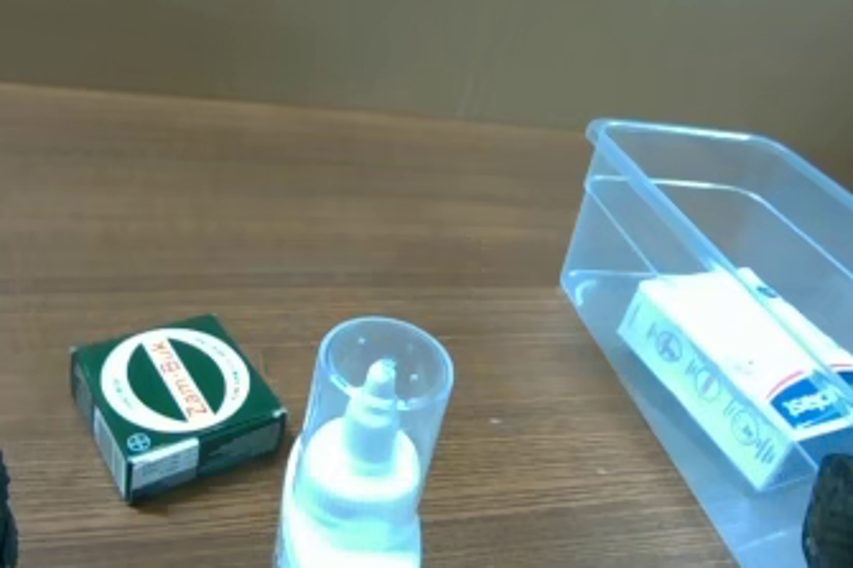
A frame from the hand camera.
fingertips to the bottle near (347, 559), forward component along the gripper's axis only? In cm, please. Roughly 5.6 cm ahead of the tips.
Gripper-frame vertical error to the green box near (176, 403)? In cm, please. It's 13.3 cm down.
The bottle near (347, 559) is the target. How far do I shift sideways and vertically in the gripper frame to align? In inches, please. Go 0.5 in left and 3.0 in down.
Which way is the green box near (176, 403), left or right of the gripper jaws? Looks like left.
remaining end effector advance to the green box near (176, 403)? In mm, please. 176 mm forward.
